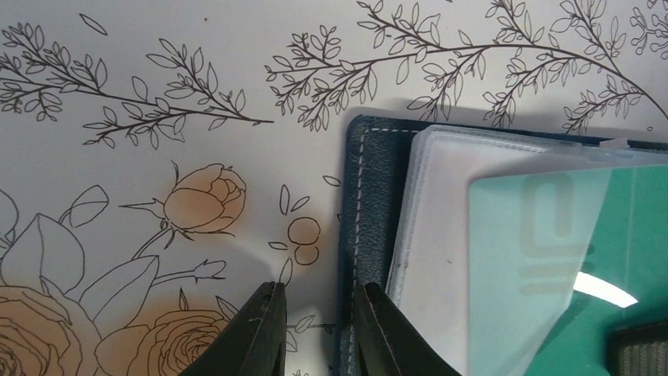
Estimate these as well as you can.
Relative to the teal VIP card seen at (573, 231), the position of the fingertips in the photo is lower.
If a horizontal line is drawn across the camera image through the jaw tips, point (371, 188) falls above it.
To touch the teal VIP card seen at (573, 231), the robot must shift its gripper 7 centimeters right, 1 centimeter up and 2 centimeters forward.
